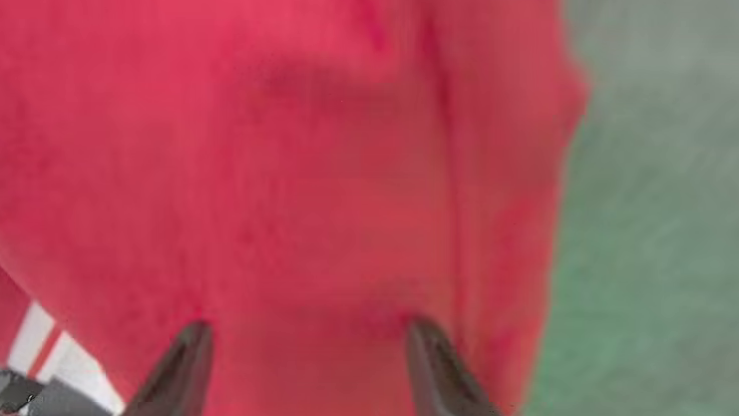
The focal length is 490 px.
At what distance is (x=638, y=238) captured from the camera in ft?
0.343

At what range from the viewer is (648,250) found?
0.105 meters

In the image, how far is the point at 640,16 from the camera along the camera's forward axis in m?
0.092

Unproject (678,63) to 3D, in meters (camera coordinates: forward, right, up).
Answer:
(0.093, 0.052, 0.024)

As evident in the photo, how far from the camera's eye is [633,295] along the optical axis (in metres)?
0.109

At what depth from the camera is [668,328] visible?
110mm

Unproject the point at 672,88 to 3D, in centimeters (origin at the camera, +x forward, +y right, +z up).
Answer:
(9.4, 5.1, 2.0)

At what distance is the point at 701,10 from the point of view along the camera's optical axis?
9.0 cm

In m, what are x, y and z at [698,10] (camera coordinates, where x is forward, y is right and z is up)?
(0.090, 0.053, 0.032)

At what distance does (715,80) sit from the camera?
0.302ft

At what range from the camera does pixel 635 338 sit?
0.367ft

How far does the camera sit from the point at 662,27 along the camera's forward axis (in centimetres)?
9.2
